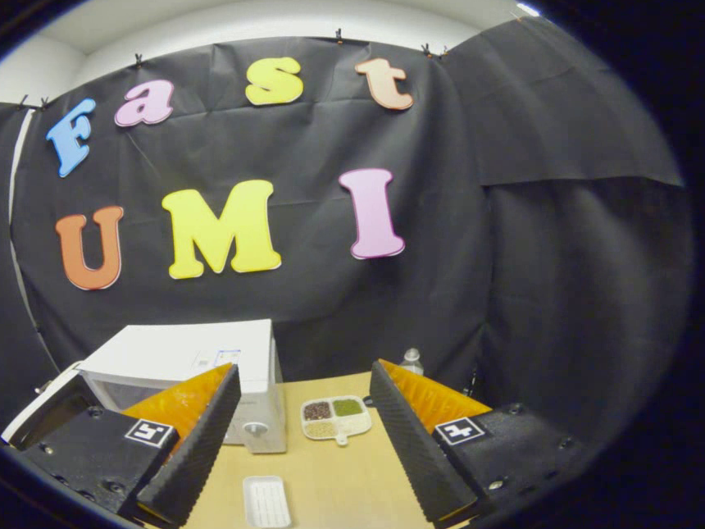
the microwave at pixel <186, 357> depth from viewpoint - 40 centimeters
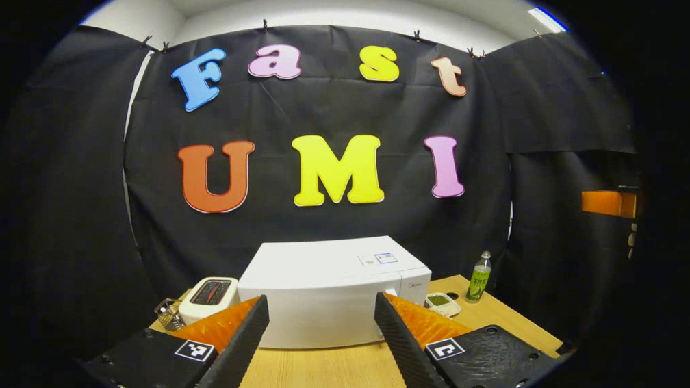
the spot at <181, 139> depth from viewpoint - 64 centimeters
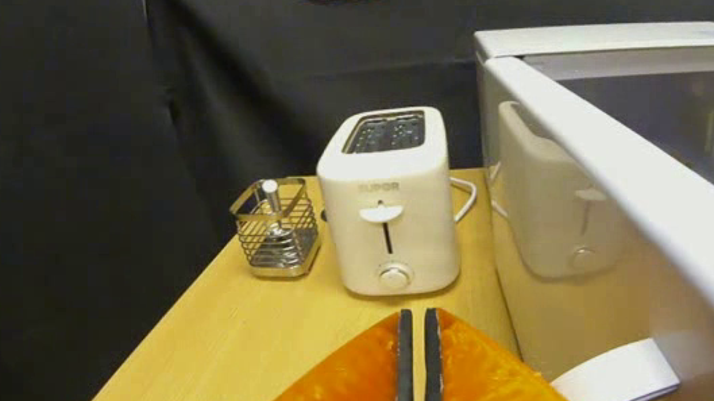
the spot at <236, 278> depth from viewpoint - 49 centimeters
